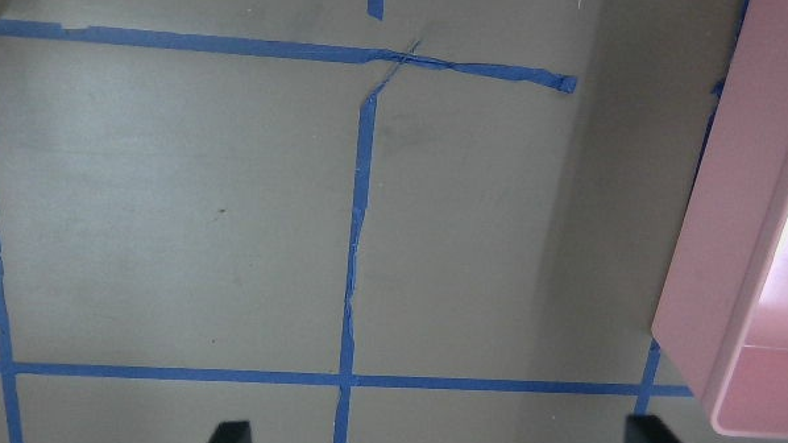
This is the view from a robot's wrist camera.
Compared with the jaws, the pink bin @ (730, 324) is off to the right.
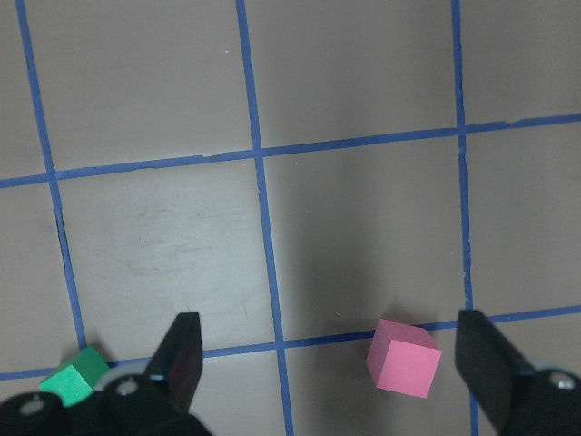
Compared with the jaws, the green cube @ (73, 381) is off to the left.
